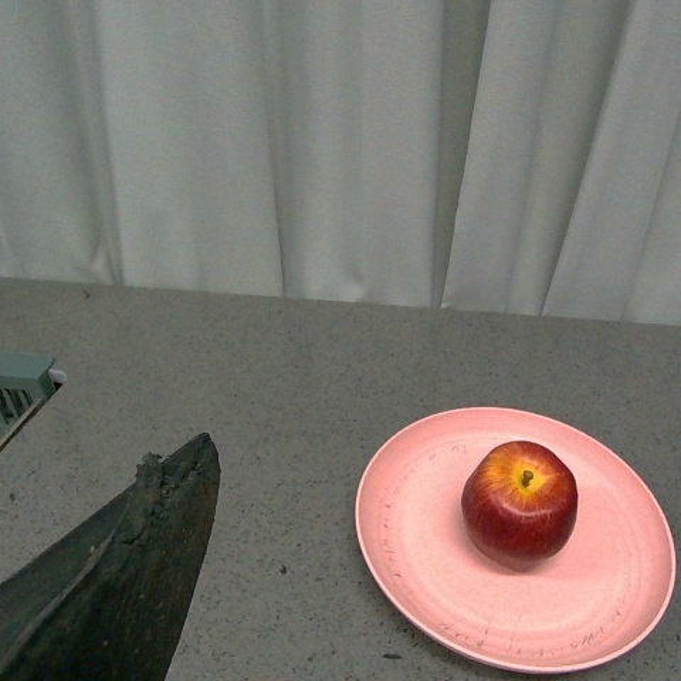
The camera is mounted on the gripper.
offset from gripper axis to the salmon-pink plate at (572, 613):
Right 0.107 m, down 0.271 m
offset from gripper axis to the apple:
Right 0.070 m, down 0.203 m
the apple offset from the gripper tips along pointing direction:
0.189 m
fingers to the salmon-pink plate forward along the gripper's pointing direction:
0.156 m
